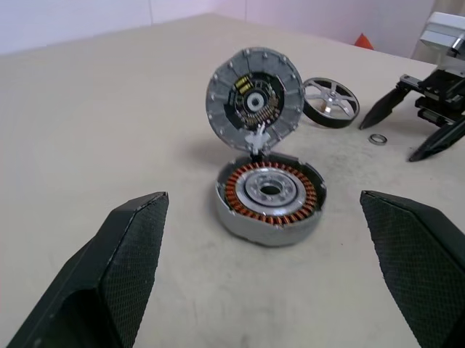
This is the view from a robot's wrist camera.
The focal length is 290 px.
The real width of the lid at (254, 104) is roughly 78 mm.
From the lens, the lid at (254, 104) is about 225 mm away.
